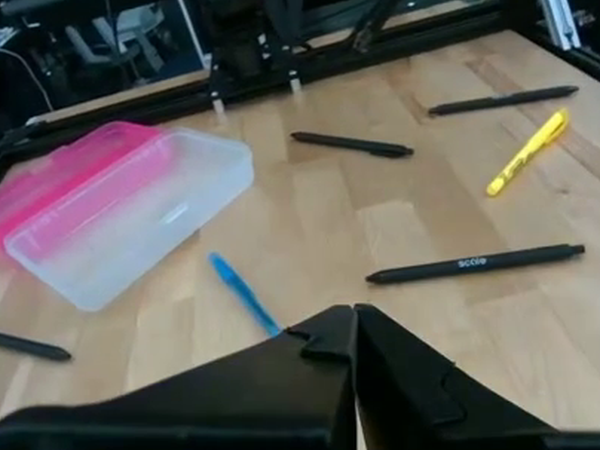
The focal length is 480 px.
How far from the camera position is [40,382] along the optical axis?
336 millimetres

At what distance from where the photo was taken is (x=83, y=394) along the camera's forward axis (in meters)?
0.319

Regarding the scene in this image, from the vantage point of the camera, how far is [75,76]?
6.986ft

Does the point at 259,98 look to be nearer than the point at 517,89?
No

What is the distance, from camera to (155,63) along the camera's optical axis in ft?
6.639

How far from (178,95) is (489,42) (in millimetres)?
423

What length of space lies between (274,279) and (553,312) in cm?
19.3

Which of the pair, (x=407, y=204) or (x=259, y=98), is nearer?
(x=407, y=204)

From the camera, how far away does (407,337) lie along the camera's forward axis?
0.085 m

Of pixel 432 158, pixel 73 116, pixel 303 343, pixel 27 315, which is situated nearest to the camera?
pixel 303 343

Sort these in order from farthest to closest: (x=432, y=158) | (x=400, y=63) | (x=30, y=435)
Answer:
(x=400, y=63)
(x=432, y=158)
(x=30, y=435)

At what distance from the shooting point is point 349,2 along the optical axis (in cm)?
88.7

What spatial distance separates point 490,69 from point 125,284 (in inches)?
18.47

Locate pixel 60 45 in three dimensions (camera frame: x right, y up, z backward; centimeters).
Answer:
(-104.4, 78.0, -209.9)

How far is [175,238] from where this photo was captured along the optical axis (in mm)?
423

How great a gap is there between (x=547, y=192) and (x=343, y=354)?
1.188 ft

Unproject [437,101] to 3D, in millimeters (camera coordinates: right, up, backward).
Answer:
(151, 135, -537)

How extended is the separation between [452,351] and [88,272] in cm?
31.0

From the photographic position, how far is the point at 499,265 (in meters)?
0.328

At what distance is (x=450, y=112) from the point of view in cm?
51.0

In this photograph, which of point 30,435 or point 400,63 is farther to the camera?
point 400,63

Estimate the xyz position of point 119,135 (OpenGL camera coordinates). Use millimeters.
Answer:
(-225, 111, -601)

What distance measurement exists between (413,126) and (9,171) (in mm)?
536
